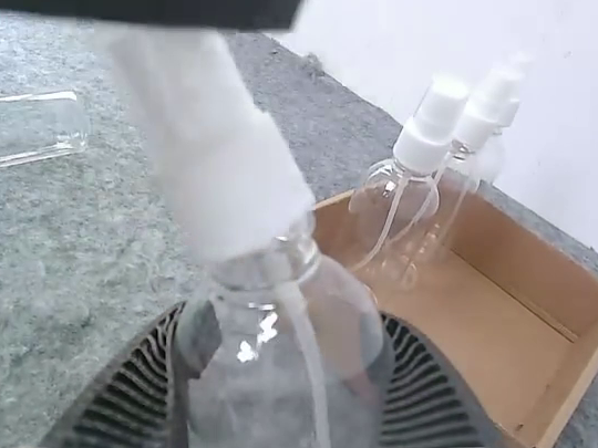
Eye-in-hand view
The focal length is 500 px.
Please tell me the depth of the thin dip tube located at (318, 396) as seen from the camera. (Unit: centimetres) Answer: 9.6 cm
I'm trying to figure out if the point at (347, 164) or the point at (51, 416) is closer to the camera. Which? Answer: the point at (51, 416)
how far between the point at (347, 164) and the thin dip tube located at (318, 396)
(Unit: centimetres) Answer: 39.0 cm
Say the depth of the point at (543, 220). (Unit: centimetres) Answer: 48.8 cm
How much distance lies between the point at (543, 220) and the point at (183, 70), point to point (centimetres)? Answer: 48.7 cm
What's the distance from my viewpoint to the point at (370, 312) (centimetres)? Answer: 10.5 cm
distance from the point at (370, 312) to the point at (493, 37) (centimetres)? Answer: 44.2 cm
